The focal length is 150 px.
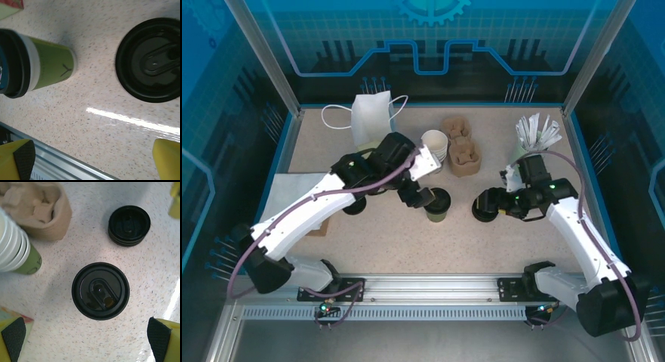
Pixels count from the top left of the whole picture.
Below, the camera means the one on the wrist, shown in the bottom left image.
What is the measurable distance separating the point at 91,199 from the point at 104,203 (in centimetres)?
3.6

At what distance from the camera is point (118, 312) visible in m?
0.213

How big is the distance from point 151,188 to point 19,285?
42.7 centimetres

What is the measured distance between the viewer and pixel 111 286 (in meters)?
0.219

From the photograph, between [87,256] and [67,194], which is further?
[67,194]

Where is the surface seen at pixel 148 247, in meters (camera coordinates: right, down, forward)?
(0.140, -0.059, 0.355)

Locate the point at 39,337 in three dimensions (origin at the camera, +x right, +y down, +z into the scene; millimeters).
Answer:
(-114, 149, 327)

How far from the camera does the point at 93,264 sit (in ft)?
0.754

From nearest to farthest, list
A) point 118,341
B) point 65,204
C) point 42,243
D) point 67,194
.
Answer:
1. point 65,204
2. point 118,341
3. point 42,243
4. point 67,194

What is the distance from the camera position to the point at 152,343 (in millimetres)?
88

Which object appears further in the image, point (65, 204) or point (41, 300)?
point (41, 300)

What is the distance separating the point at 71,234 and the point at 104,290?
0.712ft

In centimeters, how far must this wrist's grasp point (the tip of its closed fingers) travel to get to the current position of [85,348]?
25.8

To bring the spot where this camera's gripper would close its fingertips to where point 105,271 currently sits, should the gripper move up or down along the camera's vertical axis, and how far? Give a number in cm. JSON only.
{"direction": "up", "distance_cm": 3.5}

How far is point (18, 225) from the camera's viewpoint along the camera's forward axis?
0.923 ft

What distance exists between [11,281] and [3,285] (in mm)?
22

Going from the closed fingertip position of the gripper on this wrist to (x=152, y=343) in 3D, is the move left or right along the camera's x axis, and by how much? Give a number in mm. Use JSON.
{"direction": "right", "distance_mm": 40}

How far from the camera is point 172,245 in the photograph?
35.1 cm

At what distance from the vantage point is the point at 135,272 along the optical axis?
34.4cm

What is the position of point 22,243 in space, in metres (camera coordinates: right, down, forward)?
(-0.117, -0.049, 0.246)

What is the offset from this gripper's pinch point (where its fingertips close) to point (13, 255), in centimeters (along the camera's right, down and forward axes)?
(-12.1, -6.1, 13.8)

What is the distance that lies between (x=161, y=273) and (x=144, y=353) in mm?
177

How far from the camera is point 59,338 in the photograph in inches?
12.72

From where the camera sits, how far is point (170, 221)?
365mm

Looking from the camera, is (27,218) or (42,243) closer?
(27,218)

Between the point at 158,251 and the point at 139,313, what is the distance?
0.496 ft

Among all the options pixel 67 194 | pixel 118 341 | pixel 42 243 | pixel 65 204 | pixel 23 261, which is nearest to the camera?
pixel 23 261
